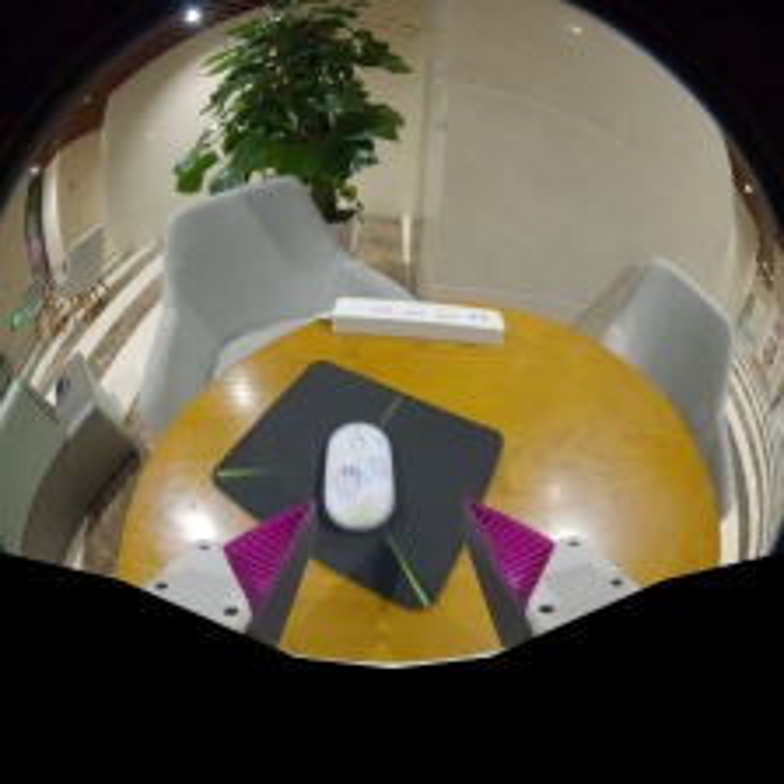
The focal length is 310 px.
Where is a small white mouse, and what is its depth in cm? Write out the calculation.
Pixel: (358, 470)
Edges: (327, 477), (390, 477)
Size in pixels = 390 − 327 = 63 px
Physical size ≈ 5.4 cm
Depth = focal length × physical size ÷ size in pixels = 310 × 5.4 ÷ 63 = 26.6 cm
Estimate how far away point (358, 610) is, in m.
0.199
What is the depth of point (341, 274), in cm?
83.5
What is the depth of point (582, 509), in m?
0.255
